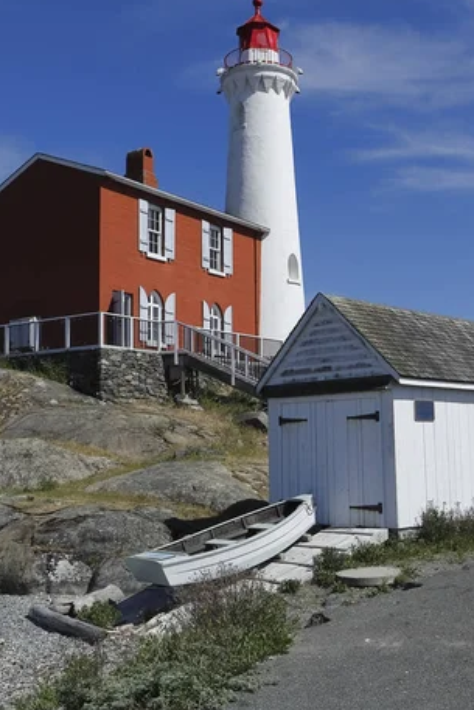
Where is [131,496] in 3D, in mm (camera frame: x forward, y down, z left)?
(17980, 2644, 1977)

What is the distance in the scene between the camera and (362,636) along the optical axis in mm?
10005

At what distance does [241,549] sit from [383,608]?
2.37m

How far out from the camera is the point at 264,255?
36.1 m

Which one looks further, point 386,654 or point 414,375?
point 414,375

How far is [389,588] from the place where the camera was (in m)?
12.3

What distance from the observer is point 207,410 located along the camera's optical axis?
2763 cm

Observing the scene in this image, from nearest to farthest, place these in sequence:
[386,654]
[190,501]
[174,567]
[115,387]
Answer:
[386,654]
[174,567]
[190,501]
[115,387]

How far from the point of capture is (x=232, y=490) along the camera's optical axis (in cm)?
1836

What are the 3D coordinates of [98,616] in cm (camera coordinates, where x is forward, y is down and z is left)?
(1309, 354, 187)

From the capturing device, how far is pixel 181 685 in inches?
316

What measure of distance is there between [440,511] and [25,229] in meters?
20.6

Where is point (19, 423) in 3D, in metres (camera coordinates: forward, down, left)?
(23.52, 1.67, 5.33)

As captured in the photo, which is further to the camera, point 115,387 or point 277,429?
point 115,387

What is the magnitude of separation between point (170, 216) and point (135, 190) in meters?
1.70

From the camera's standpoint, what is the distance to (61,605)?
45.8ft

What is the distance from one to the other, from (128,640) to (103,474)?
8.72 m

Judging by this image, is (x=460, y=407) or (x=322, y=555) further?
(x=460, y=407)

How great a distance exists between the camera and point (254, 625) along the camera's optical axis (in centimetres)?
1003

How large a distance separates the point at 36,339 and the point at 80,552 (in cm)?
1486

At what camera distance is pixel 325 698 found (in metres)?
7.89

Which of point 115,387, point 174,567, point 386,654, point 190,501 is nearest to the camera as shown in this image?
point 386,654

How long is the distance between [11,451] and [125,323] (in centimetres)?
832
